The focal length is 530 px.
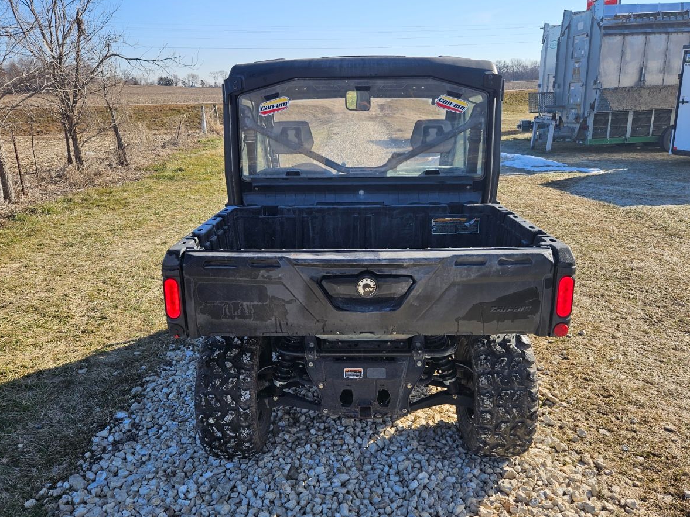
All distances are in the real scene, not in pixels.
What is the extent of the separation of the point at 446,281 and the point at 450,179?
1.60m

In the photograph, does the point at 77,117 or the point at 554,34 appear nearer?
the point at 77,117

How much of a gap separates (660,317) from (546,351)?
1.54 meters

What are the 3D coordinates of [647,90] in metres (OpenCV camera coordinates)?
(9.07, -5.04, 15.95)

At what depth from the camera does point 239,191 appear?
392 centimetres

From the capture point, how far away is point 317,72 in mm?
3590

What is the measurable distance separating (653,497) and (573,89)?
16.4 metres

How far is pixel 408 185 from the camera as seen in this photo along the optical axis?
12.7 feet

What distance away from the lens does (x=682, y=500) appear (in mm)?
2892

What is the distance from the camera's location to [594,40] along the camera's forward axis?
51.5 ft

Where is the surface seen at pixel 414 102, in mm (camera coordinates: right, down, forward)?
(500, -1113, 3812)

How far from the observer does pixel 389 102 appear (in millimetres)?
3798

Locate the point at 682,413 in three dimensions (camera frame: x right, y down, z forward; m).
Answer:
(2.41, 1.11, 3.75)

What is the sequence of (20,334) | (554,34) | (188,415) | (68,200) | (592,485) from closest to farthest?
(592,485)
(188,415)
(20,334)
(68,200)
(554,34)

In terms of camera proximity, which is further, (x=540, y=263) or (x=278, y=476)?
(x=278, y=476)

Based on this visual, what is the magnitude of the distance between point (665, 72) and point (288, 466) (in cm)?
1751

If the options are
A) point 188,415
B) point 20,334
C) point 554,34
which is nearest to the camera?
point 188,415

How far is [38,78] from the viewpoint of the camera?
1044 centimetres

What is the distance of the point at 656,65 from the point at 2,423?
18.1 metres

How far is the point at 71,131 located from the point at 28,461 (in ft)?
38.1

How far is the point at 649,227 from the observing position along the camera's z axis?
8740 mm

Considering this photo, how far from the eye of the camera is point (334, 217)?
149 inches

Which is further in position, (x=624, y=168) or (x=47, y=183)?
(x=624, y=168)
